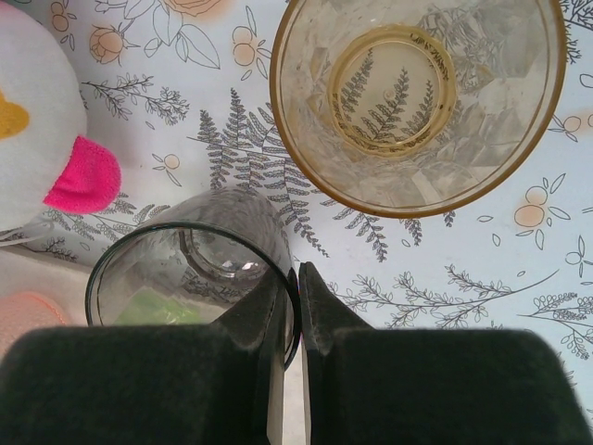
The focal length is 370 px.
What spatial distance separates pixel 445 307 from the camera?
0.191 metres

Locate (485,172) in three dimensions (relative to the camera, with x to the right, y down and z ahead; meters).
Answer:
(0.051, -0.013, 0.099)

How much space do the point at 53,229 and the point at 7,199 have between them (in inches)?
2.77

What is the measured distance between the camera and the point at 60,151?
0.517ft

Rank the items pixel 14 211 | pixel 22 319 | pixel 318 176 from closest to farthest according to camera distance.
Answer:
pixel 318 176
pixel 14 211
pixel 22 319

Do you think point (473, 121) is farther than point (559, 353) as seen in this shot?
No

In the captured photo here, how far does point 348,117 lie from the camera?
17.1 centimetres

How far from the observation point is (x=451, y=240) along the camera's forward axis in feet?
0.594

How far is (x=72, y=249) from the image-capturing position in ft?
0.726

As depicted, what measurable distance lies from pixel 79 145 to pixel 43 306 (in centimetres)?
11.9

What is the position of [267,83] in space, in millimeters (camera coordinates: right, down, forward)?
(-15, -66, 175)

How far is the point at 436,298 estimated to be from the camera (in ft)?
0.625

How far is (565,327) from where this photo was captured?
0.183m

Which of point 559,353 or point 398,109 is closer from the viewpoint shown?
point 398,109

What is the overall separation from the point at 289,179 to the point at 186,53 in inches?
3.13

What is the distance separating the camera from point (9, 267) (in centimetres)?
22.9

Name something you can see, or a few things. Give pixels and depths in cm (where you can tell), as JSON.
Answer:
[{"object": "amber glass", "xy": [417, 103]}, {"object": "plush toy", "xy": [37, 111], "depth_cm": 14.5}, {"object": "smoky grey glass", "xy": [185, 268]}]

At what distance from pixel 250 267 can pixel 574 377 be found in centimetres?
18.0
